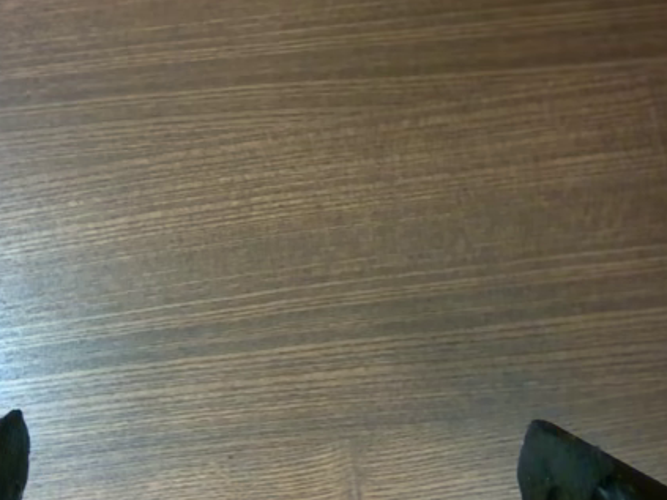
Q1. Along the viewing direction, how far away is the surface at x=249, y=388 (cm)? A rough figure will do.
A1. Roughly 23 centimetres

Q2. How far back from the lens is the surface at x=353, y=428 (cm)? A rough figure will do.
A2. Roughly 23 centimetres

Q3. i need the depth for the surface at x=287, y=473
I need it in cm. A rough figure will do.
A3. Roughly 23 centimetres

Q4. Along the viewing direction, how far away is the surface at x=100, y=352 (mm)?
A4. Roughly 225 millimetres

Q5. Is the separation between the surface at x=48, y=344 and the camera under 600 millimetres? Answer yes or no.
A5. Yes

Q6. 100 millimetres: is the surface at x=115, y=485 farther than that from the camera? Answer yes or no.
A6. Yes

